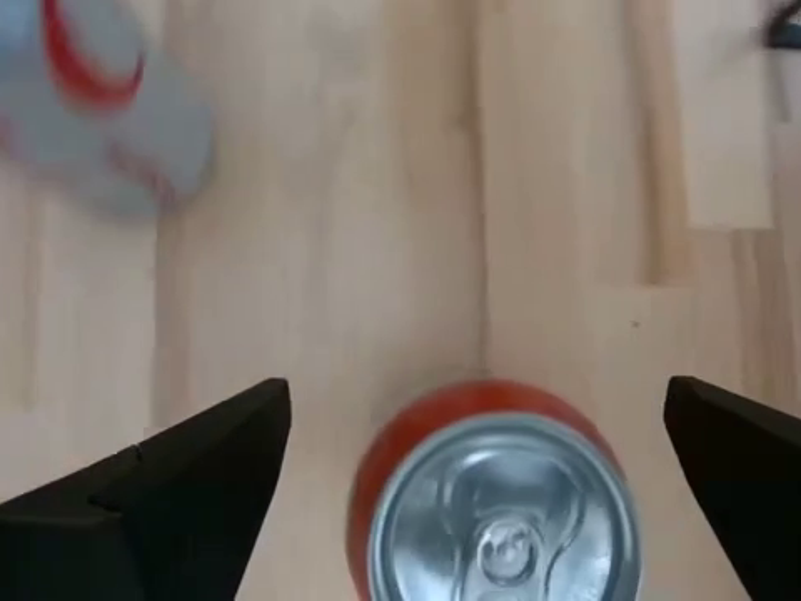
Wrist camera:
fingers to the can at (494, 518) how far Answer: approx 23 mm
